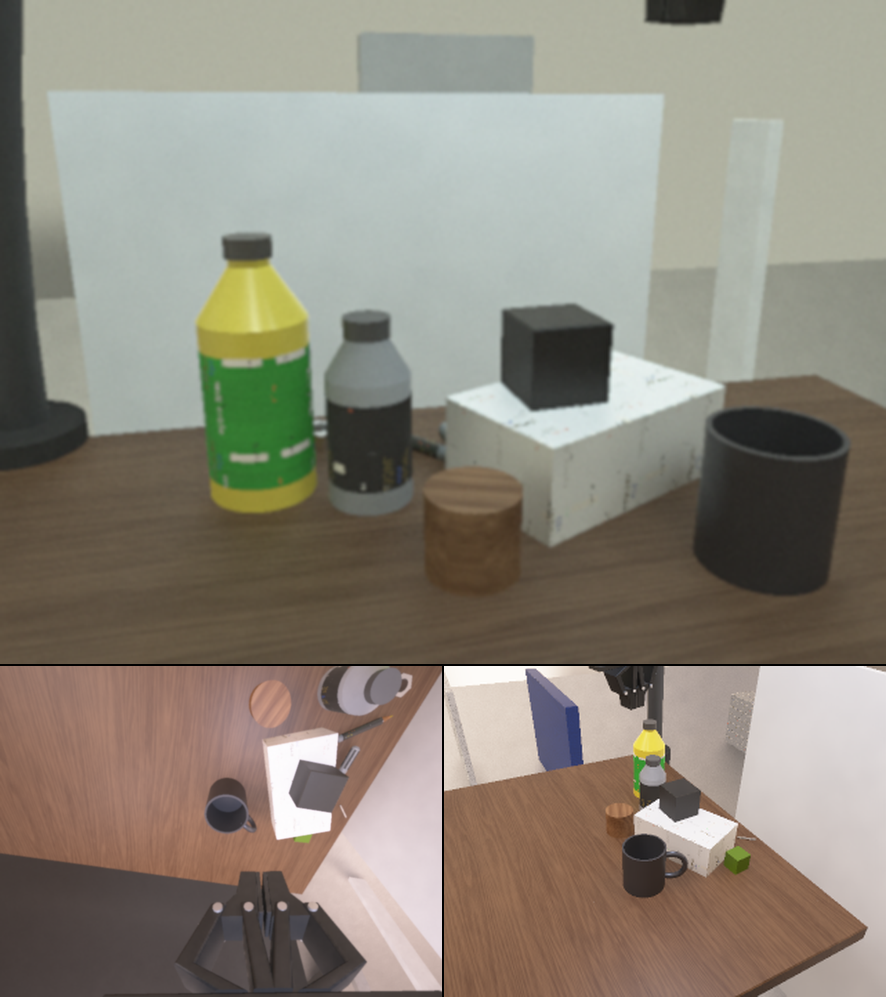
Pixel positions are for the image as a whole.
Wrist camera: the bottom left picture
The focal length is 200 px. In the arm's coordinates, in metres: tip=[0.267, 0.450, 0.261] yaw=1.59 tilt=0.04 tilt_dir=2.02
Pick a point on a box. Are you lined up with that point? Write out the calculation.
Box: pixel (283, 774)
Where the gripper would land: (242, 762)
Gap right in the picture ≈ 0.061 m
Gap up in the picture ≈ -0.001 m
Picture right, in the arm's axes = (cos(yaw), sin(yaw)) = (cos(1.59), sin(1.59)) = (-0.019, 1.000)
Picture up, in the arm's axes = (-sin(yaw), cos(yaw)) = (-1.000, -0.019)
Move = gap right × picture right + gap up × picture up = 0.061 × (-0.019, 1.000) + (-0.001) × (-1.000, -0.019) = (0.000, 0.061) m
Goal = tip + move = (0.267, 0.450) + (0.000, 0.061) = (0.267, 0.511) m
Length of the move = √(0.000² + 0.061²) = 0.061 m
Lined up (within 0.02 m)? 0.061 ≥ 0.02, so no
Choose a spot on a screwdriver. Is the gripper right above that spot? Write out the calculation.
Screwdriver: pixel (349, 759)
Where the gripper would land: (242, 762)
Gap right in the picture ≈ 0.183 m
Gap up in the picture ≈ 0.006 m
Picture right, in the arm's axes = (cos(yaw), sin(yaw)) = (cos(1.59), sin(1.59)) = (-0.019, 1.000)
Picture up, in the arm's axes = (-sin(yaw), cos(yaw)) = (-1.000, -0.019)
Move = gap right × picture right + gap up × picture up = 0.183 × (-0.019, 1.000) + 0.006 × (-1.000, -0.019) = (-0.009, 0.183) m
Goal = tip + move = (0.267, 0.450) + (-0.009, 0.183) = (0.258, 0.633) m
Length of the move = √((-0.009)² + 0.183²) = 0.183 m
Lined up (within 0.02 m)? 0.183 ≥ 0.02, so no
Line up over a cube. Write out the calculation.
Cube: pixel (316, 785)
Where the gripper would land: (242, 762)
Gap right in the picture ≈ 0.093 m
Gap up in the picture ≈ -0.001 m
Picture right, in the arm's axes = (cos(yaw), sin(yaw)) = (cos(1.59), sin(1.59)) = (-0.019, 1.000)
Picture up, in the arm's axes = (-sin(yaw), cos(yaw)) = (-1.000, -0.019)
Move = gap right × picture right + gap up × picture up = 0.093 × (-0.019, 1.000) + (-0.001) × (-1.000, -0.019) = (-0.001, 0.093) m
Goal = tip + move = (0.267, 0.450) + (-0.001, 0.093) = (0.266, 0.543) m
Length of the move = √((-0.001)² + 0.093²) = 0.093 m
Lined up already (within 0.02 m)? 0.093 ≥ 0.02, so no
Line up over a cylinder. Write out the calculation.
Cylinder: pixel (270, 703)
Where the gripper would land: (242, 762)
Gap right in the picture ≈ 0.036 m
Gap up in the picture ≈ 0.087 m
Picture right, in the arm's axes = (cos(yaw), sin(yaw)) = (cos(1.59), sin(1.59)) = (-0.019, 1.000)
Picture up, in the arm's axes = (-sin(yaw), cos(yaw)) = (-1.000, -0.019)
Move = gap right × picture right + gap up × picture up = 0.036 × (-0.019, 1.000) + 0.087 × (-1.000, -0.019) = (-0.088, 0.034) m
Goal = tip + move = (0.267, 0.450) + (-0.088, 0.034) = (0.179, 0.484) m
Length of the move = √((-0.088)² + 0.034²) = 0.094 m
Lined up already (within 0.02 m)? 0.094 ≥ 0.02, so no
